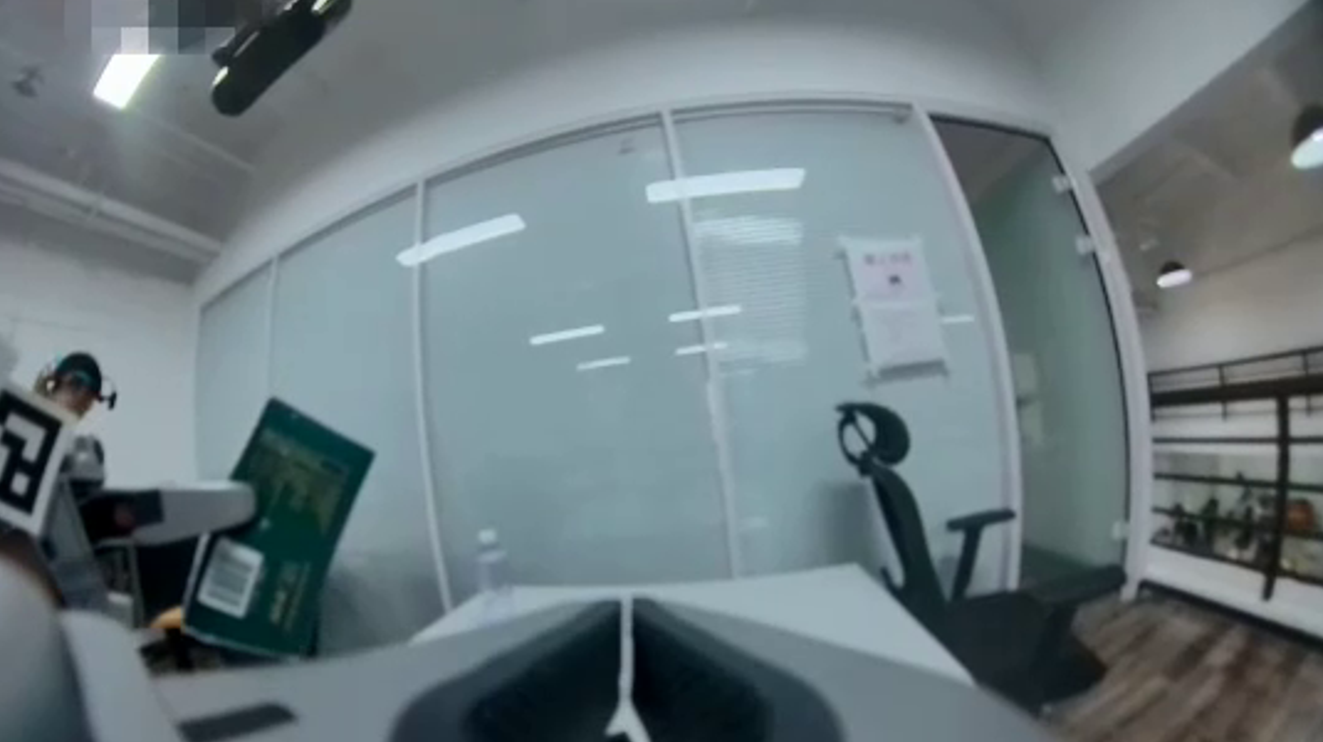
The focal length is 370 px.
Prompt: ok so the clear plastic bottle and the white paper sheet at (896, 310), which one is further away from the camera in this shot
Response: the white paper sheet

